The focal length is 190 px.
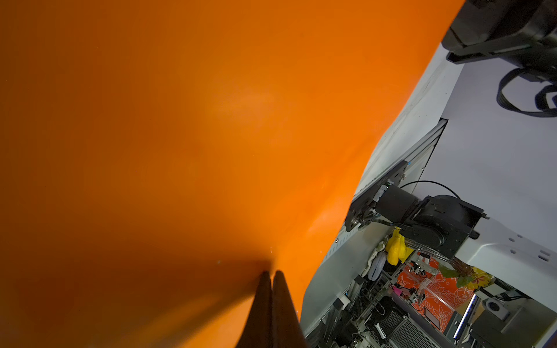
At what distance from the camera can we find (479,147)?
0.496 m

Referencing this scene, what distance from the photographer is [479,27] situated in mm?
145

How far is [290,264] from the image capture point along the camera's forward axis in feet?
0.350

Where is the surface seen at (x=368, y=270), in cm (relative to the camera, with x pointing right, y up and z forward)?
(37.0, -35.9, 76.3)

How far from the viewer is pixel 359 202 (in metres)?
0.365

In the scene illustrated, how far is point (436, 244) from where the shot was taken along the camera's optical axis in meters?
0.302

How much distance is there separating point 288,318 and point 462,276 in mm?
364

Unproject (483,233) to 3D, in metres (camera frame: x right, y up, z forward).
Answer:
(0.310, -0.085, 0.289)

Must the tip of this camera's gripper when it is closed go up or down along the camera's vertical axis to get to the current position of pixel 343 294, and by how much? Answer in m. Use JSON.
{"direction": "down", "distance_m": 0.385}

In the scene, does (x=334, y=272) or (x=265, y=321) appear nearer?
(x=265, y=321)

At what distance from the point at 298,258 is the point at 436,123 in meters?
0.547

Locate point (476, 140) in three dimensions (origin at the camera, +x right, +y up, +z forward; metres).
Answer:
(0.512, 0.073, 0.494)

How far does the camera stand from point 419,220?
33.8 cm

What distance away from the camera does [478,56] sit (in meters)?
0.170

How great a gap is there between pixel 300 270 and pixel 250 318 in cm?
5.9

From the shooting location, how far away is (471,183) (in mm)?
541

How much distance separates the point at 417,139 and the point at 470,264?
24.5 cm

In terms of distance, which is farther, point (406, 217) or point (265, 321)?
point (406, 217)

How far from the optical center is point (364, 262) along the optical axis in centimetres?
70.5

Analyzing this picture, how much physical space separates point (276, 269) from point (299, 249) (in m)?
0.016

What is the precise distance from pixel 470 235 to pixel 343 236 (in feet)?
0.630

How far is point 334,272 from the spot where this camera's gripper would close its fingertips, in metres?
0.478

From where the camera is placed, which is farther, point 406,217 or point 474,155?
point 474,155

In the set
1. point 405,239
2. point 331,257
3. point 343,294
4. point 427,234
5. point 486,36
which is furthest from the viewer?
point 343,294

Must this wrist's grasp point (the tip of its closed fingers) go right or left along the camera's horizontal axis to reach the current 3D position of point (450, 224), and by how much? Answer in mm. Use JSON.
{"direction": "right", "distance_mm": 278}

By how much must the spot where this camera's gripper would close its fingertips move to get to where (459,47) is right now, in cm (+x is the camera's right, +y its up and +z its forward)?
(16.0, 15.1, 7.4)

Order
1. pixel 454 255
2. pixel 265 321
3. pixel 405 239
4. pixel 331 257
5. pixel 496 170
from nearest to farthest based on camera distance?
1. pixel 265 321
2. pixel 454 255
3. pixel 405 239
4. pixel 331 257
5. pixel 496 170
